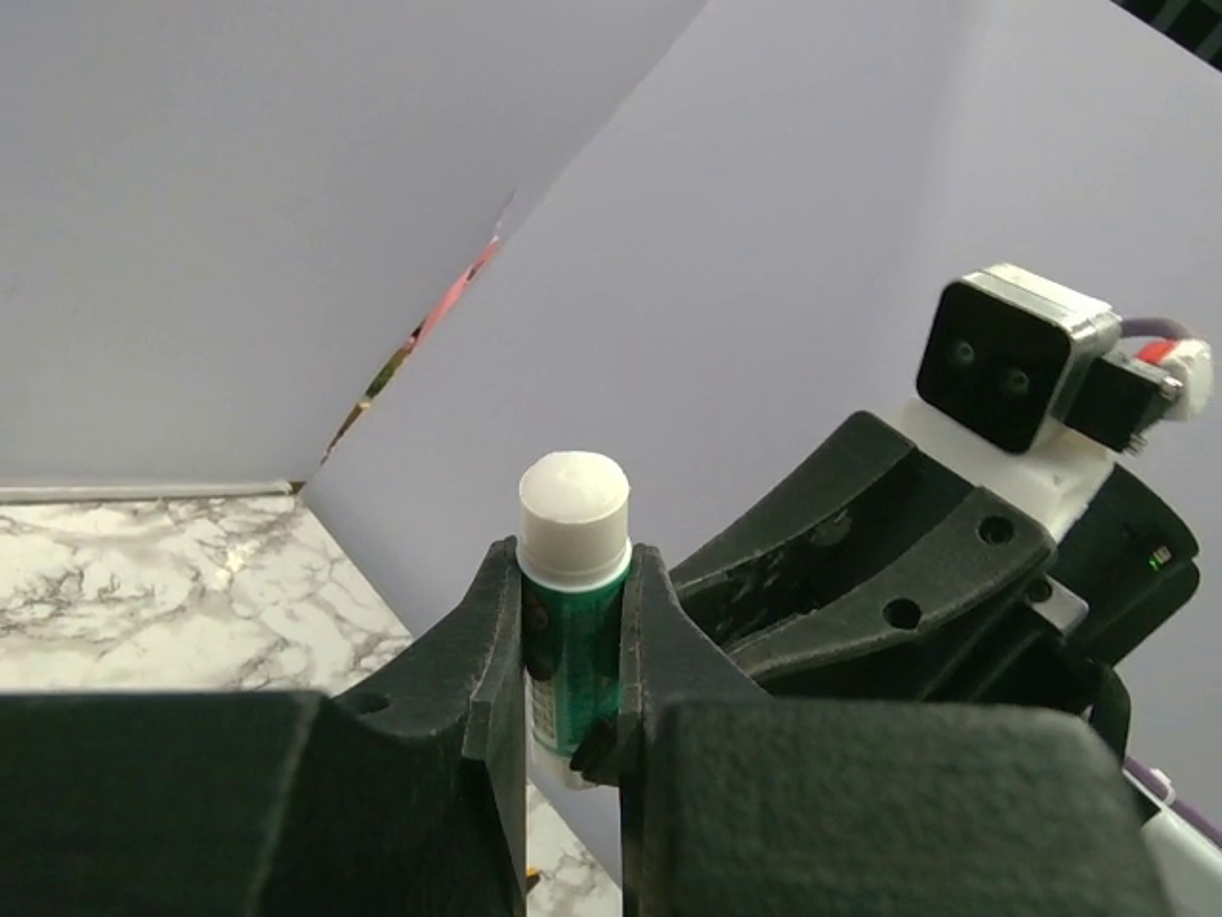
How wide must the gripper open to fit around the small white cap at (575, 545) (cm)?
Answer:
1.7 centimetres
